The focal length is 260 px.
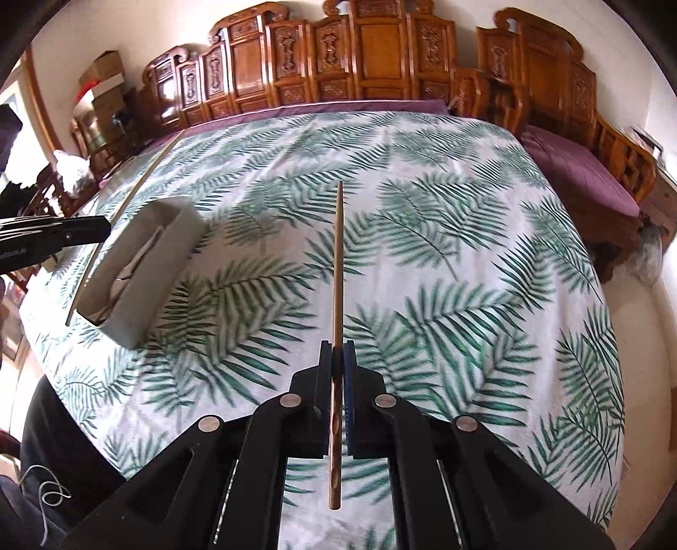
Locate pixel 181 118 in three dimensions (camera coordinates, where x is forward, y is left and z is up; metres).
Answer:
(1.242, 1.042, 1.116)

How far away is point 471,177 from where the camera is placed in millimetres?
336

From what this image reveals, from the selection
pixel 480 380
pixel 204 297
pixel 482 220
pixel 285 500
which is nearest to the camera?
pixel 285 500

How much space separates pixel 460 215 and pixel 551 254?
129mm

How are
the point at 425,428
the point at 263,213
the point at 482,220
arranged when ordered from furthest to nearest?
1. the point at 263,213
2. the point at 482,220
3. the point at 425,428

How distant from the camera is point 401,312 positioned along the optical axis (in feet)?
0.72

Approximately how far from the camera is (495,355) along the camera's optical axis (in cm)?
18.4

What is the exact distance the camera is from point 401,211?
0.980 feet

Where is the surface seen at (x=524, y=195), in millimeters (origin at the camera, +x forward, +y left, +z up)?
(305, -285, 137)

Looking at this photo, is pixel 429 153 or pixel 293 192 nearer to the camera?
pixel 293 192

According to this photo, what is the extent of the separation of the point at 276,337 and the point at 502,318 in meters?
0.20

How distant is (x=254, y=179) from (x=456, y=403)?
41.6 cm

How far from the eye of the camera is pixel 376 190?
1.084 ft

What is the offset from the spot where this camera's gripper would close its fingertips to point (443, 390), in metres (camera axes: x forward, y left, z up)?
(0.047, -0.080, -0.043)

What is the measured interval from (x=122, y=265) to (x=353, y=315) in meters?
0.34

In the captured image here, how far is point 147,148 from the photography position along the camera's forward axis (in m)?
1.22

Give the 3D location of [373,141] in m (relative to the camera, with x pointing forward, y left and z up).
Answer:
(0.433, -0.068, 0.271)

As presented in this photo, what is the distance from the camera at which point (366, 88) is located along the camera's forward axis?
3.183ft

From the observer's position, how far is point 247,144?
1.672ft

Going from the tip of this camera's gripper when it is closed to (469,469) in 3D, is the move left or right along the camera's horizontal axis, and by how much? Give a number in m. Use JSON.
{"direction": "right", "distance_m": 0.033}

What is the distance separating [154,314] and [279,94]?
133.0 centimetres

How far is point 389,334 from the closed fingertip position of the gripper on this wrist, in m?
0.09

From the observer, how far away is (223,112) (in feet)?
3.90

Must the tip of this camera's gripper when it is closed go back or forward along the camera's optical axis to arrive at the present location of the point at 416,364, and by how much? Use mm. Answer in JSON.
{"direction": "forward", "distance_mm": 62}

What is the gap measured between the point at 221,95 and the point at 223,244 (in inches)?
56.63

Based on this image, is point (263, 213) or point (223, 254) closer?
point (223, 254)
